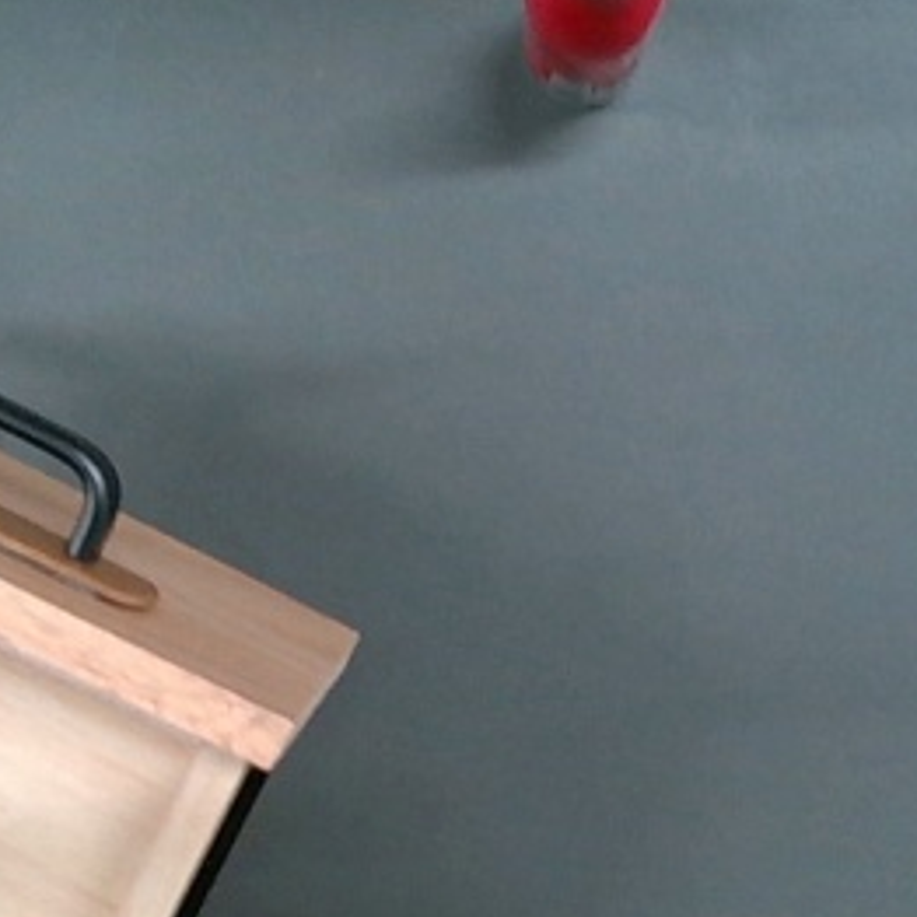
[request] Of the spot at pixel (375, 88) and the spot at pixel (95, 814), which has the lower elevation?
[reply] the spot at pixel (375, 88)
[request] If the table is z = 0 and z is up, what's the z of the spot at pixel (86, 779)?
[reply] 20.6 centimetres
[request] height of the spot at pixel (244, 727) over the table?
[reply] 30.3 centimetres
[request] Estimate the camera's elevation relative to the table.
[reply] 64.2 centimetres
